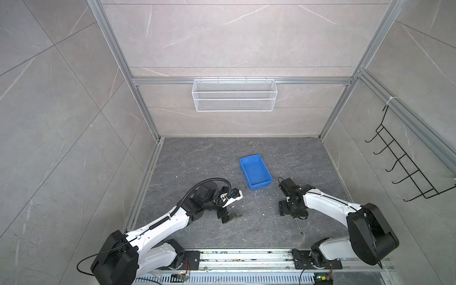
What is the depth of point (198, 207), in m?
0.607
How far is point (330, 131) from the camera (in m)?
1.210
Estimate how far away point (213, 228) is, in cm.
83.9
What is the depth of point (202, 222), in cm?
85.7
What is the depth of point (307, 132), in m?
1.265
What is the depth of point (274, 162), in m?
1.097
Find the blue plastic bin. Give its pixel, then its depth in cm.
(257, 175), 104.1 cm
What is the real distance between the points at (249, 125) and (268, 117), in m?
0.139
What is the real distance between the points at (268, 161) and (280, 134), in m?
0.285
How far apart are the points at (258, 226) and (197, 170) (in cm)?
47.4
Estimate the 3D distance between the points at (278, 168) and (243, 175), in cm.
22.3
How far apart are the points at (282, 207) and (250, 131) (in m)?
0.601
